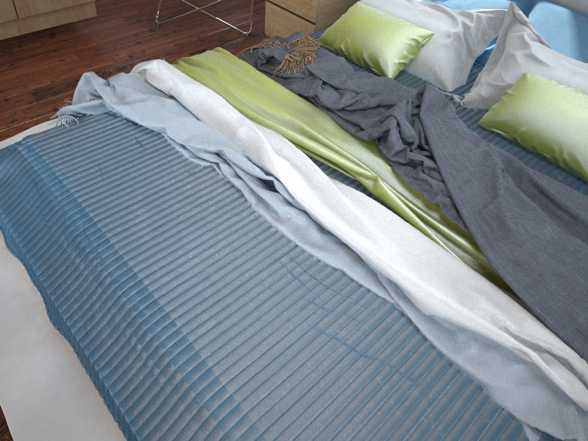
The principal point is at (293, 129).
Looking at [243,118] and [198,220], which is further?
[243,118]

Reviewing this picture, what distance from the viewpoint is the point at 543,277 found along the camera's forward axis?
126 cm

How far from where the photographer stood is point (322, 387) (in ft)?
3.72

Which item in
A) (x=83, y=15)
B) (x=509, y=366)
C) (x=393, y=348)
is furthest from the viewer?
(x=83, y=15)

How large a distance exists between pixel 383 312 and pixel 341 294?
0.12 meters

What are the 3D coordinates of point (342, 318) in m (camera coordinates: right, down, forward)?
(0.12, 0.48, 1.28)

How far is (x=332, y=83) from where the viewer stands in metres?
1.96

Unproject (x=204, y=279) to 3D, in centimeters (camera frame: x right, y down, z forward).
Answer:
(-24, 40, 135)

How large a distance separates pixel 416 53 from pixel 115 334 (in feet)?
5.44

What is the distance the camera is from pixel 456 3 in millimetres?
2474

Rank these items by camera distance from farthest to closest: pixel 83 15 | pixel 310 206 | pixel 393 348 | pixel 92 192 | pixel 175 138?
1. pixel 83 15
2. pixel 175 138
3. pixel 92 192
4. pixel 310 206
5. pixel 393 348

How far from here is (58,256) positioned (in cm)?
145

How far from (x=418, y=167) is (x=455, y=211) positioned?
19 centimetres

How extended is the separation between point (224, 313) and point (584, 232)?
1.02m

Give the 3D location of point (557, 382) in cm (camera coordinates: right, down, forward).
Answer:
(57, 55, 108)

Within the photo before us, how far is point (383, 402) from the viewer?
1.12 m

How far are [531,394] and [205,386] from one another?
0.72 metres

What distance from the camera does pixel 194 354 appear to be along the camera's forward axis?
1185 millimetres

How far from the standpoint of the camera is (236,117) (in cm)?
185

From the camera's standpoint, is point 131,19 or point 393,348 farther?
point 131,19

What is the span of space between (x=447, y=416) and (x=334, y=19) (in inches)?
86.9

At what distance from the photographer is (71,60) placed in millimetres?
2828

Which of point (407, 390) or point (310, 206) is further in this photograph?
point (310, 206)
